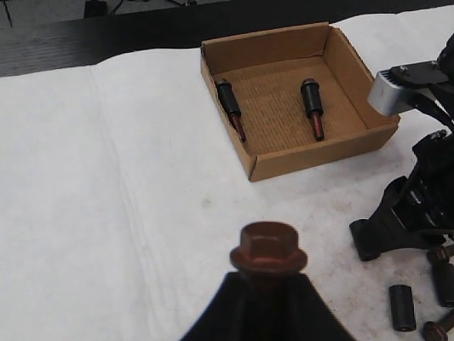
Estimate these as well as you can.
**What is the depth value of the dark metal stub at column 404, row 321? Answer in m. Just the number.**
0.33

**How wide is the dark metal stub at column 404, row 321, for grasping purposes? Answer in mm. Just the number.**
17

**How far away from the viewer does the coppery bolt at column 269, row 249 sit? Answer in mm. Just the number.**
105

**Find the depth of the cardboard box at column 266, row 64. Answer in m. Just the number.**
0.48

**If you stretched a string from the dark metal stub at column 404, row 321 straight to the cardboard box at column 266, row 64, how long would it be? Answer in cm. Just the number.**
31

